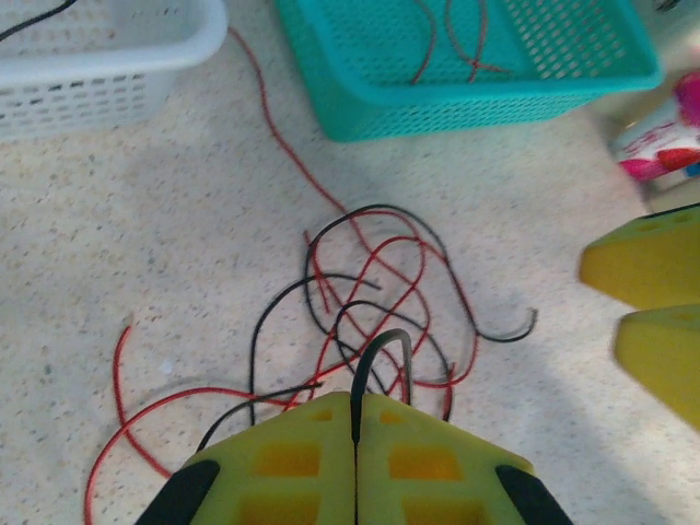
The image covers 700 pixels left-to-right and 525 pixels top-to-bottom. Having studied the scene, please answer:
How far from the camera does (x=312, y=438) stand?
71 millimetres

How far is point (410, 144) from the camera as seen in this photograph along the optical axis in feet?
1.30

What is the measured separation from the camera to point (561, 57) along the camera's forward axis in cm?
46.0

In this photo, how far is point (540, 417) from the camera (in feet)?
1.16

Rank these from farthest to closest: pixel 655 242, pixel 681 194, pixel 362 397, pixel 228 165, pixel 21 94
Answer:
pixel 681 194
pixel 228 165
pixel 21 94
pixel 655 242
pixel 362 397

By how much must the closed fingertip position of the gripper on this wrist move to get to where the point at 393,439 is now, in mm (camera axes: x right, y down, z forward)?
(6, -5, -23)

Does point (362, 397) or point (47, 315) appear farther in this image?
point (47, 315)

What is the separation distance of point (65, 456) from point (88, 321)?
76 millimetres

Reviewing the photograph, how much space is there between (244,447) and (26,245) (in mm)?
268

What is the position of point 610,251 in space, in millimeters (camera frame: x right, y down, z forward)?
(104, -4, 168)

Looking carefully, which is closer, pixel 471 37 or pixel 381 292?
pixel 381 292

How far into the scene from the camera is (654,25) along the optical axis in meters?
0.45

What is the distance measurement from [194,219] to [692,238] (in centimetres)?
28.0

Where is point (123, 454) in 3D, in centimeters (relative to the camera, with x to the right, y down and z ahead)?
(-13.1, 11.1, 24.3)

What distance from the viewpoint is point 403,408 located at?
0.08 m

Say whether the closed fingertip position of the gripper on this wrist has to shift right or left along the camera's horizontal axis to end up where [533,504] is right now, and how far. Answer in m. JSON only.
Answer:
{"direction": "right", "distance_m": 0.022}

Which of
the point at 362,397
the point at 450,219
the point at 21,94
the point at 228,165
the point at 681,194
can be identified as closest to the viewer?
the point at 362,397

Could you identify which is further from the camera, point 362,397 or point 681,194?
point 681,194

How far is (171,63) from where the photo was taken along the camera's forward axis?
0.22 meters

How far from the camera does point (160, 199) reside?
29.8cm

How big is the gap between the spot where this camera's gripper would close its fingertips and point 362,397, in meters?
0.01

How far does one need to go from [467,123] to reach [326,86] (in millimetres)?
149

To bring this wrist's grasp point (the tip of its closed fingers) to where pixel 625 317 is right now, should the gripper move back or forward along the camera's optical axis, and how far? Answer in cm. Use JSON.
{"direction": "forward", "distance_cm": 2.2}

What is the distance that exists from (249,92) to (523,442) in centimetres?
36.2

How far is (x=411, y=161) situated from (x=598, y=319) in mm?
239

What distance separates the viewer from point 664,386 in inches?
4.19

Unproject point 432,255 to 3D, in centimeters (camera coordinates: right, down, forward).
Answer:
(7.1, -0.6, 36.6)
